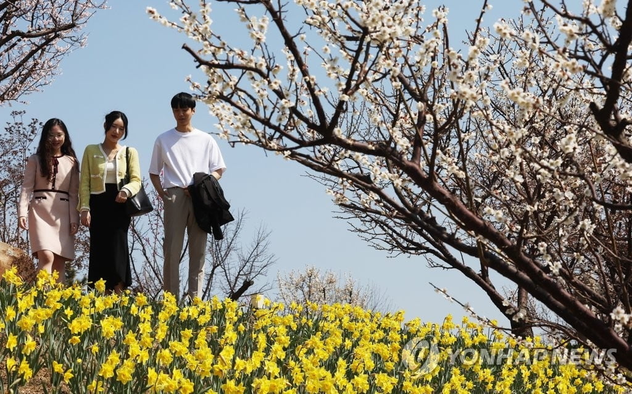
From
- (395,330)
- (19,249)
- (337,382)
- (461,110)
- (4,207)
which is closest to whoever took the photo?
(461,110)

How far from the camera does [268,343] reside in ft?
38.2

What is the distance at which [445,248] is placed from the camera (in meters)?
9.87

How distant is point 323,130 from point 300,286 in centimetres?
3119

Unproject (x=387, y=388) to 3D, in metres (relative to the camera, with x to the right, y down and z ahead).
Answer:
(0.48, 1.28, 8.87)

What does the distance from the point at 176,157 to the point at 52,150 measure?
57.0 inches

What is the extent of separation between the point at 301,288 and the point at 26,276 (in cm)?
2042

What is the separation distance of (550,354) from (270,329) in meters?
4.36

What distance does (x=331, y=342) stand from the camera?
1070 centimetres

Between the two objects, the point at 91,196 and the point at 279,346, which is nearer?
the point at 279,346

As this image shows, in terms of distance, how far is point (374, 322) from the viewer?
1548 cm

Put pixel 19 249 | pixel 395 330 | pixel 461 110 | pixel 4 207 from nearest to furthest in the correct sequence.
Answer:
pixel 461 110, pixel 395 330, pixel 19 249, pixel 4 207

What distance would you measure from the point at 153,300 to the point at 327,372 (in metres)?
6.57

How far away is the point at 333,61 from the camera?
6.75 metres

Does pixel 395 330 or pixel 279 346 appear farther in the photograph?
pixel 395 330

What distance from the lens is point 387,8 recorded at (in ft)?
24.3

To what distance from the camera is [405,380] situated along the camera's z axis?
1016cm

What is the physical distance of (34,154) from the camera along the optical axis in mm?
14234

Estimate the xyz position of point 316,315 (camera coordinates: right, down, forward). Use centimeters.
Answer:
(1, 140, 1573)

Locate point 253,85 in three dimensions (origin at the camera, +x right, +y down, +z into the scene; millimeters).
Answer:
(-319, -573, 6805)

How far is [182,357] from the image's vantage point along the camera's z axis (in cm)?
906

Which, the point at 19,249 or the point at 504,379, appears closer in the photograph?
the point at 504,379

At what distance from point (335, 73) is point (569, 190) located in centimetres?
165
